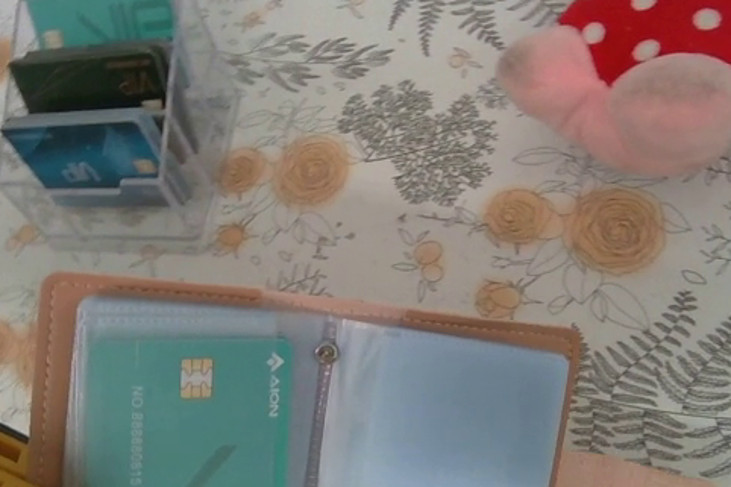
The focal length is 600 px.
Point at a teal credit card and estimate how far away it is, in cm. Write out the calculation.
Pixel: (185, 428)
Endpoints: (84, 433), (287, 433)
Span in pixels = 287 − 84 = 203 px
Real span ≈ 5.3 cm
Depth = focal length × real span / span in pixels = 600 × 5.3 / 203 = 15.7 cm
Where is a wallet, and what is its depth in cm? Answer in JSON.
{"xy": [417, 405], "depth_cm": 16.7}
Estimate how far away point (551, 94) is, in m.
0.226
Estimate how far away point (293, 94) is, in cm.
32.3
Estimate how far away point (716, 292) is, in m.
0.235
